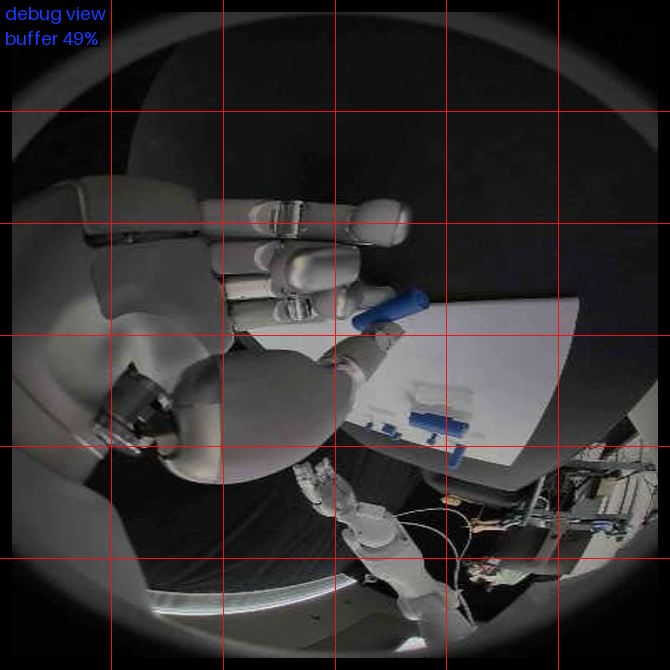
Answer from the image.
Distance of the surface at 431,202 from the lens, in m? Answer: Approx. 0.085 m
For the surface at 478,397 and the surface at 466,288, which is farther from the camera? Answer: The surface at 478,397
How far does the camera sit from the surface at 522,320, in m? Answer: Approx. 0.096 m
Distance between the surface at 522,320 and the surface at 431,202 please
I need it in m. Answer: Approx. 0.089 m
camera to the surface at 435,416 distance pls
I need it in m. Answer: Approx. 0.192 m
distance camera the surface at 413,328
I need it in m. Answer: Approx. 0.150 m
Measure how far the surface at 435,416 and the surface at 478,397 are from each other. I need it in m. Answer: Approx. 0.052 m
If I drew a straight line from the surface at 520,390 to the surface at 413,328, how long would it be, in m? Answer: Approx. 0.103 m
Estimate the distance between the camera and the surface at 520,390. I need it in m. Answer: Approx. 0.128 m
